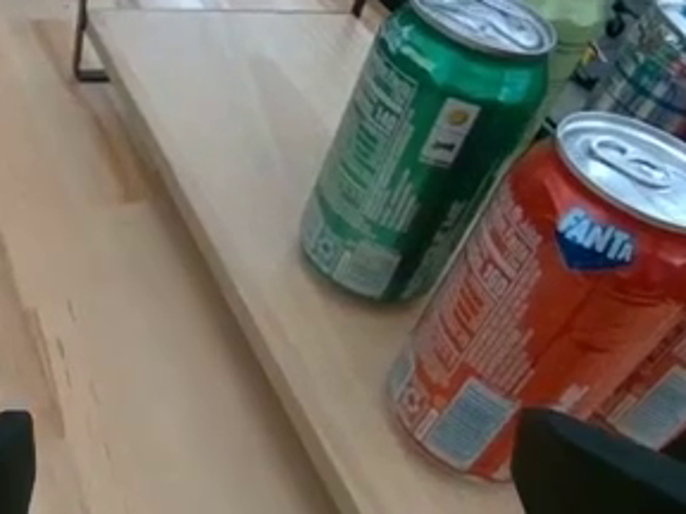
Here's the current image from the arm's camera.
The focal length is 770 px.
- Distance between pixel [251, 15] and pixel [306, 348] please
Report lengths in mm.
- 291 millimeters.
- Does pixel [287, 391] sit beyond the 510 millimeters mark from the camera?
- No.
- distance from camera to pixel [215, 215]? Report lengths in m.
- 0.358 meters.
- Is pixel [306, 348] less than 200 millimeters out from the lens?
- No.
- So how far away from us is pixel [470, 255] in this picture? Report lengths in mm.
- 259 millimeters.
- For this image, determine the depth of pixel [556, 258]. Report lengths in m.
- 0.232 meters.
